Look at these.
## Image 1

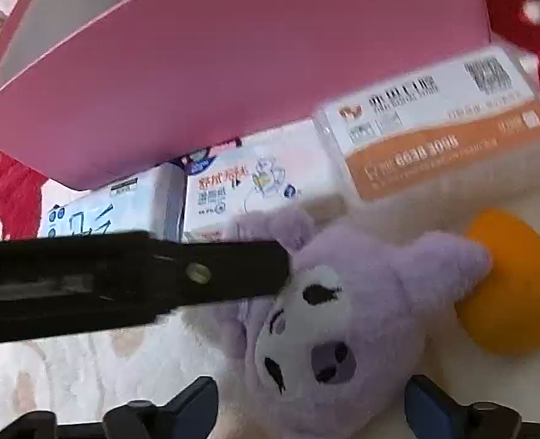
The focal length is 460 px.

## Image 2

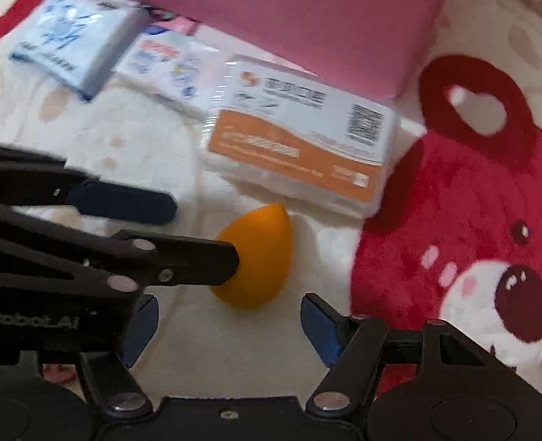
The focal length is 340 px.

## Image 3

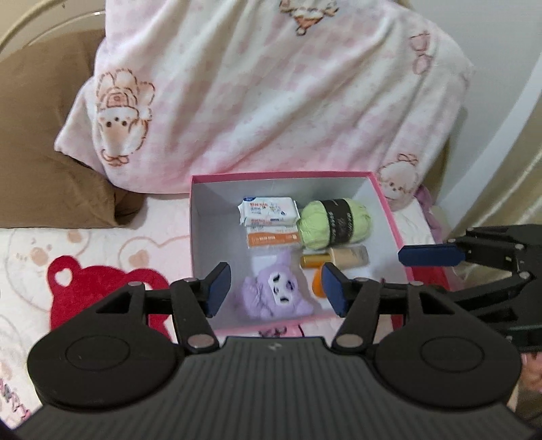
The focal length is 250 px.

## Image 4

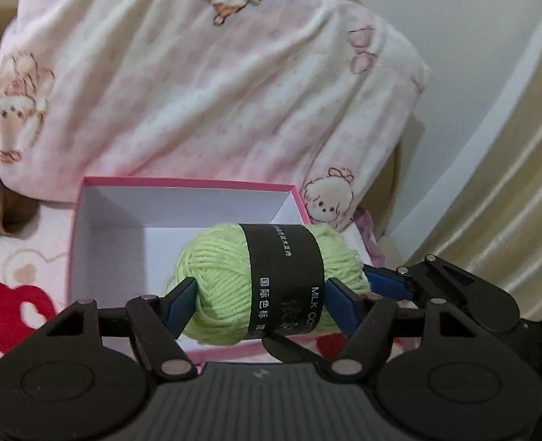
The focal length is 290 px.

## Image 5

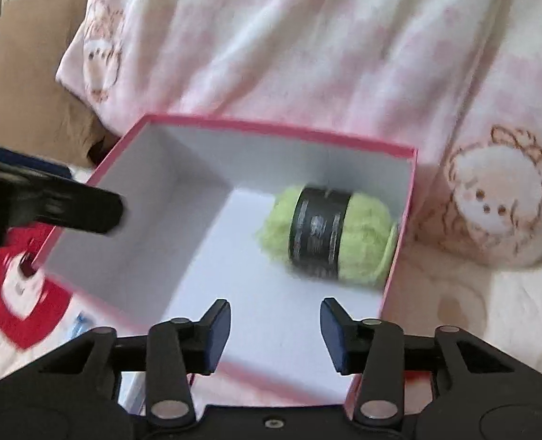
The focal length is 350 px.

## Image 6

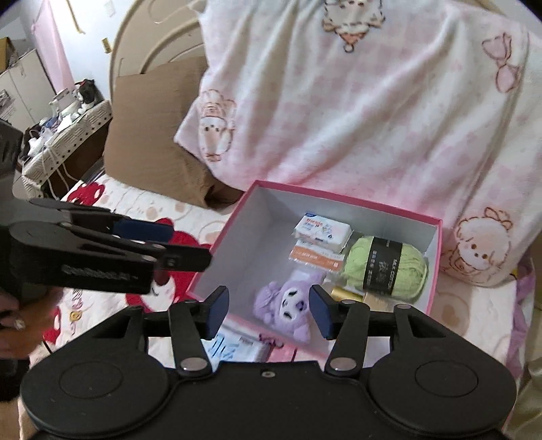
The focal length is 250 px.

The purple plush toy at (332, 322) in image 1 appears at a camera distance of 142 mm.
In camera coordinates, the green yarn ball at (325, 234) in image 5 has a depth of 250 mm.
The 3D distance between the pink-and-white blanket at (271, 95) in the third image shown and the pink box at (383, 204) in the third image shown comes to 235 mm.
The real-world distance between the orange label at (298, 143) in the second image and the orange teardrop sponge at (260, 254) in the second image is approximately 52 mm.
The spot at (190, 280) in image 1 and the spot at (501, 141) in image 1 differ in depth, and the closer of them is the spot at (190, 280) in image 1.
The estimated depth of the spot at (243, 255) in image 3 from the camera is 396 mm.
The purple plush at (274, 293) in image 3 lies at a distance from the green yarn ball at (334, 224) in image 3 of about 136 mm.
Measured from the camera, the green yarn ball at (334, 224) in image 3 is 377 mm away.
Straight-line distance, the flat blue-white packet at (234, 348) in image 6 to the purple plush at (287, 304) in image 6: 107 mm.
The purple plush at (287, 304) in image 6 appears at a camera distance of 341 mm.
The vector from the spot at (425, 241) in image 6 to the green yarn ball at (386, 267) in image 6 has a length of 83 mm.
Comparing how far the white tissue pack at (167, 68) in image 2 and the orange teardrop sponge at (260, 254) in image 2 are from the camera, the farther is the white tissue pack.
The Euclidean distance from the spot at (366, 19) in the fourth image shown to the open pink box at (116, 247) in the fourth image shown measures 493 mm.
